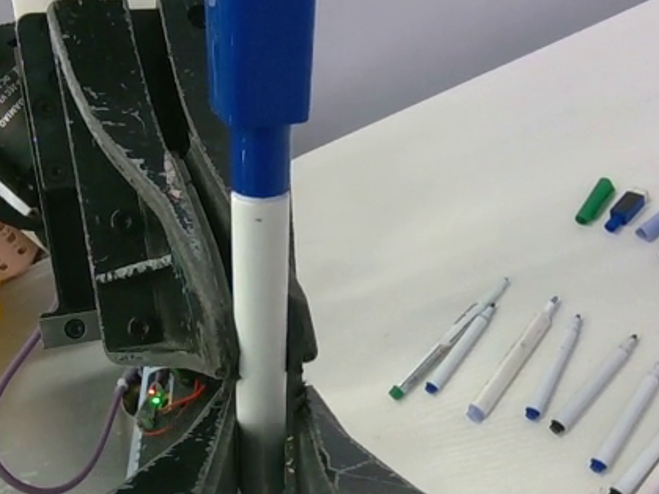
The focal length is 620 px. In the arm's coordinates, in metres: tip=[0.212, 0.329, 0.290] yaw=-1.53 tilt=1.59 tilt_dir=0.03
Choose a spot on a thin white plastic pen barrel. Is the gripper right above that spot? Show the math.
Thin white plastic pen barrel: pixel (640, 401)
Where the gripper would land: (267, 393)
Error right in the image ≈ 0.120 m
Error up in the image ≈ 0.121 m
Image right, in the arm's axes = (cos(yaw), sin(yaw)) = (cos(-1.53), sin(-1.53)) = (0.041, -0.999)
Image up, in the arm's axes = (-sin(yaw), cos(yaw)) = (0.999, 0.041)
Move = error right × image right + error up × image up = 0.120 × (0.041, -0.999) + 0.121 × (0.999, 0.041) = (0.126, -0.115) m
New position = tip + move = (0.212, 0.329) + (0.126, -0.115) = (0.338, 0.214) m
Distance to move = √(0.126² + (-0.115)²) = 0.171 m
Lined up (within 0.02 m)? 0.171 ≥ 0.02, so no
